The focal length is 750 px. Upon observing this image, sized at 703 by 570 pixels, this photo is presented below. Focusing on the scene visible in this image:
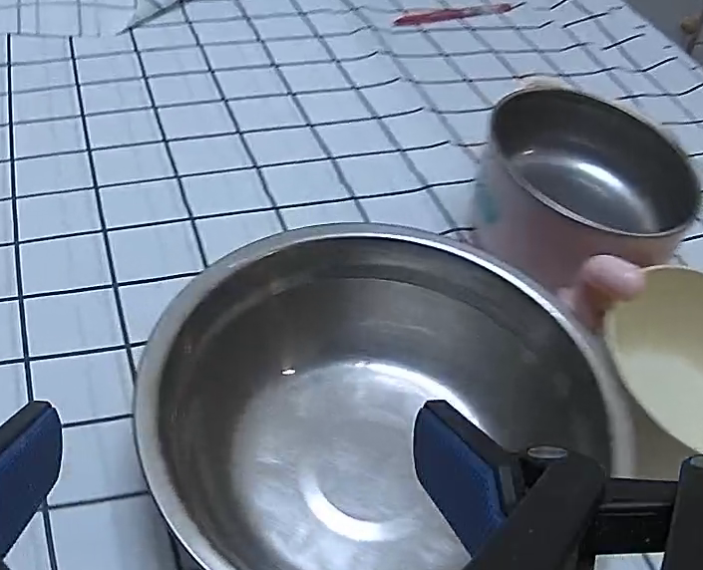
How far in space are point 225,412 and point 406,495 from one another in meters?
0.082

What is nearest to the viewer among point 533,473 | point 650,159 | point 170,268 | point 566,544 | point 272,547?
point 566,544

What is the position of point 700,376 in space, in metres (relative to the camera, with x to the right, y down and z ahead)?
(0.183, 0.049, 0.358)

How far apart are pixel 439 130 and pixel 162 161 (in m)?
0.183

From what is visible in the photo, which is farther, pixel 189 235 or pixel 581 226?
pixel 189 235

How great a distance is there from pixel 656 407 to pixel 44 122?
0.391 m

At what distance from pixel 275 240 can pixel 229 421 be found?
0.254 feet

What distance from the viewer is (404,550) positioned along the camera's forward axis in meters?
0.281

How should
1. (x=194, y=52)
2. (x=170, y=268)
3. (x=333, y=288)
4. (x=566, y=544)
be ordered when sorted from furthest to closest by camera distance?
1. (x=194, y=52)
2. (x=170, y=268)
3. (x=333, y=288)
4. (x=566, y=544)

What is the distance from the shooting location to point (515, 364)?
319 millimetres

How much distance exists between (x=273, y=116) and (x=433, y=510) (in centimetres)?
27.8

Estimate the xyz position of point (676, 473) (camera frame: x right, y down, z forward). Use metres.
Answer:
(0.134, 0.077, 0.278)

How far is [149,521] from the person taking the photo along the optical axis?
0.270 meters

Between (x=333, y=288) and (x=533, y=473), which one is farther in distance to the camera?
(x=333, y=288)

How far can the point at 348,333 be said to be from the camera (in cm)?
32.8

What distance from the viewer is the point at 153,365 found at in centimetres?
26.0

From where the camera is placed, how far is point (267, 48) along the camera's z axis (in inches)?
20.78

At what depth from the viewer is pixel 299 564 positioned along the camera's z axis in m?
0.269

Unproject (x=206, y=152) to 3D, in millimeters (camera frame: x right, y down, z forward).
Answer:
(-85, -78, 432)

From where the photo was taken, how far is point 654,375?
36.0cm

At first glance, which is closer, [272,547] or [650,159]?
[272,547]

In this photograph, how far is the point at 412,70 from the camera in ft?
1.757

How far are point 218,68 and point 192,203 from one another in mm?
146
